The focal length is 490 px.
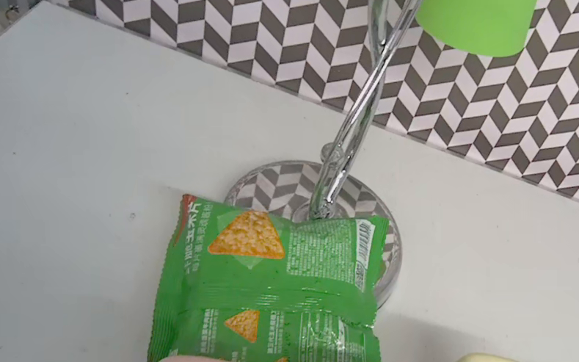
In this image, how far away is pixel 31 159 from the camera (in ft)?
1.38

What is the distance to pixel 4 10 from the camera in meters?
0.53

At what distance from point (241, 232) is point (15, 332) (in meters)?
0.14

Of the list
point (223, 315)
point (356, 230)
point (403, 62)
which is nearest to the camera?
point (223, 315)

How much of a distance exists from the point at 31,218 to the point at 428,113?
0.36 m

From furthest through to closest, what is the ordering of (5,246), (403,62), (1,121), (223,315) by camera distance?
(403,62) → (1,121) → (5,246) → (223,315)

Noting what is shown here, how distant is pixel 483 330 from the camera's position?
1.286 ft

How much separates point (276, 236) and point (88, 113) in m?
0.22

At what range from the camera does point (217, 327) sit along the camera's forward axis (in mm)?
296

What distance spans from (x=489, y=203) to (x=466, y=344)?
17.7 centimetres

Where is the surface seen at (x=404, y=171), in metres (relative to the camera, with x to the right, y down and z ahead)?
(0.125, -0.008, 0.508)

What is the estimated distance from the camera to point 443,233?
0.46 metres

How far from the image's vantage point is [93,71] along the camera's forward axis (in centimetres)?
49.6

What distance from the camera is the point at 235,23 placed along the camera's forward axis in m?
0.52

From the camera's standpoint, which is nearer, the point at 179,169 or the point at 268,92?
the point at 179,169

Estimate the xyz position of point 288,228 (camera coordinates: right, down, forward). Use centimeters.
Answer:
(0.3, 3.0, 32.3)

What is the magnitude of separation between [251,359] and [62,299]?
13.4 cm

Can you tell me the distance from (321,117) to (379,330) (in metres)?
0.24

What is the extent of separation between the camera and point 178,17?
1.738 feet

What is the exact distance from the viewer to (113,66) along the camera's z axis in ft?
1.67

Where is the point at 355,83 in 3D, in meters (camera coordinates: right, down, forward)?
(0.075, -0.094, 0.526)

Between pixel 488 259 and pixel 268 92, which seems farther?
pixel 268 92

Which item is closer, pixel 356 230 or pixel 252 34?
pixel 356 230
